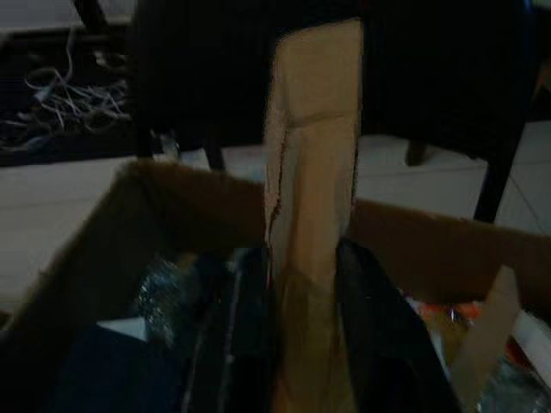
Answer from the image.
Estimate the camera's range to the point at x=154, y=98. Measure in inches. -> 16.9 inches
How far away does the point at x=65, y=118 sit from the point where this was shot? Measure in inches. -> 53.0 inches
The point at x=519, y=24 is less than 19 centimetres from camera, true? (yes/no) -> no
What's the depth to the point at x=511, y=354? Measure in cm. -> 32.8 centimetres
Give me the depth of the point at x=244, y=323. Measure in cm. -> 6.8 centimetres
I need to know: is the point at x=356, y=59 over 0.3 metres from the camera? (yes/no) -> no
